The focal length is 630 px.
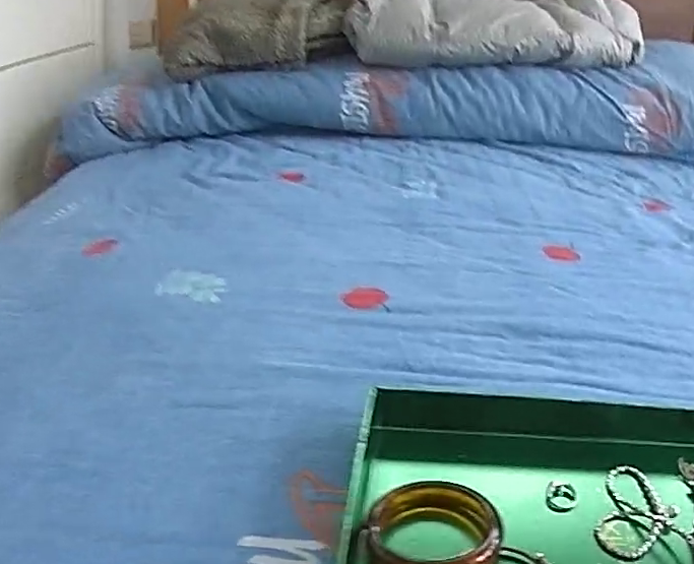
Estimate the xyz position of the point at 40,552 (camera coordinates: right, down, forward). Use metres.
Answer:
(-0.199, 0.148, 0.328)

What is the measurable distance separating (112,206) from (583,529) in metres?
0.816

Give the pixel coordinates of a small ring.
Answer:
(561, 497)

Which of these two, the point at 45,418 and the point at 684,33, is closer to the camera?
the point at 45,418

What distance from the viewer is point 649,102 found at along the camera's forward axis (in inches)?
44.19

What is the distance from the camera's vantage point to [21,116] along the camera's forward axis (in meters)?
1.417

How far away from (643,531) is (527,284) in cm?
33.3

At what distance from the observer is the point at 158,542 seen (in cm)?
33.2

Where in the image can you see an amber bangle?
[436, 540]

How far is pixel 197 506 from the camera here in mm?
356

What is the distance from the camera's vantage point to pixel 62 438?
42.6cm

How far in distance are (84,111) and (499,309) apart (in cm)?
105.1

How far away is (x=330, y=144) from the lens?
1146 mm

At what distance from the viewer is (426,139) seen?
1175 mm

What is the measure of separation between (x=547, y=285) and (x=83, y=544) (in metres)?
0.484

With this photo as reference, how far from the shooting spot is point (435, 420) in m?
0.401

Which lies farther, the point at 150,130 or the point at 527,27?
the point at 150,130

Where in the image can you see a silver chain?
(637,517)

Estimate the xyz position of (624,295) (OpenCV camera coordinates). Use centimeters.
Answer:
(28.0, 0.6, 59.5)

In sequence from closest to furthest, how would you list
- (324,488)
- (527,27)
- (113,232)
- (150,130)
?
1. (324,488)
2. (113,232)
3. (527,27)
4. (150,130)
